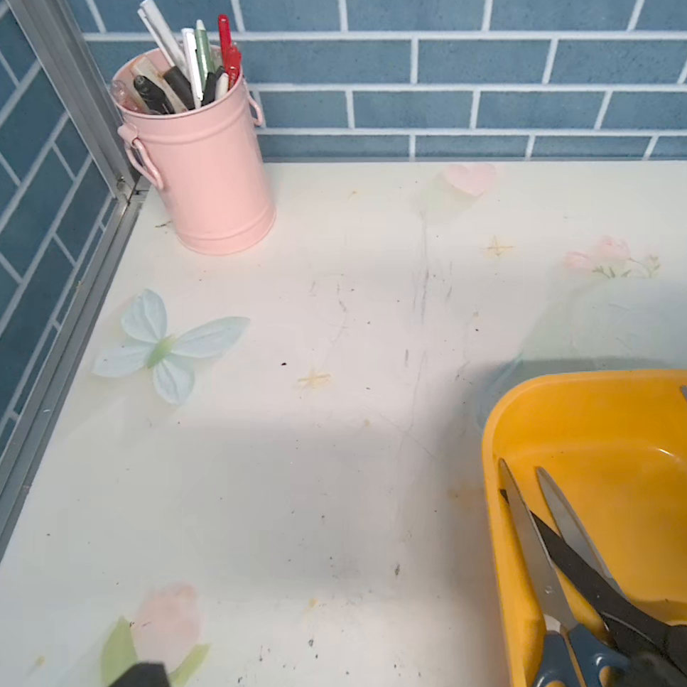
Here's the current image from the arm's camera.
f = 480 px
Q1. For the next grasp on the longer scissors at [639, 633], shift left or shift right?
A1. Right.

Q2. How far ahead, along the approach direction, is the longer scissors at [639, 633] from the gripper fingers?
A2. 10.6 cm.

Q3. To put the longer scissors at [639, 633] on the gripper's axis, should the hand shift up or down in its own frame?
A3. Down.

